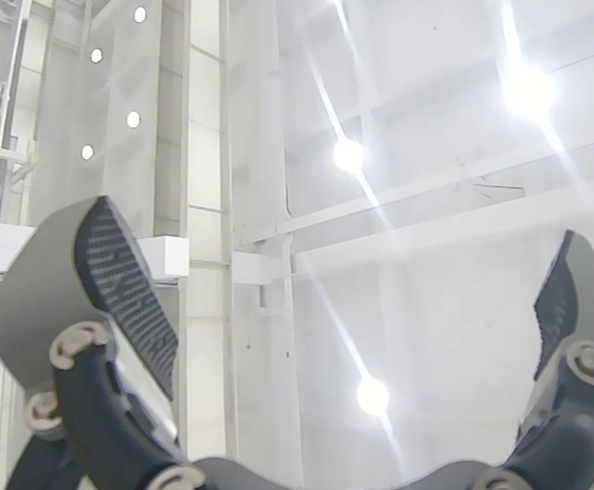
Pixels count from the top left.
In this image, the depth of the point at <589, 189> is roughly 16.9 feet.
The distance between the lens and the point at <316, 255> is 25.2 feet.
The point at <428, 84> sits 21.0 feet from the camera.
